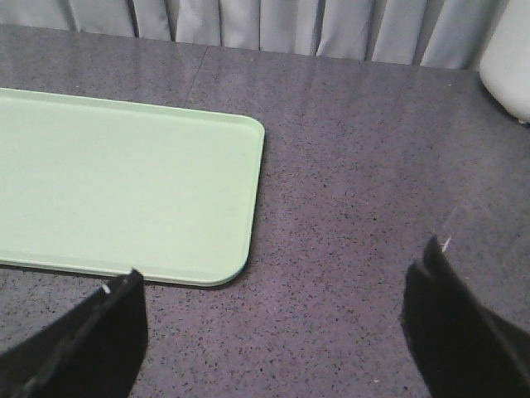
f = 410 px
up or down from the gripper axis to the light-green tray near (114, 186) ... Down
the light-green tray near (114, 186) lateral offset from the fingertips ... Left 15.7 centimetres
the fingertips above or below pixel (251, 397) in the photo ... Above
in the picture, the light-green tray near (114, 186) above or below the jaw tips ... Above
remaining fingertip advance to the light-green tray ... 29.5 centimetres
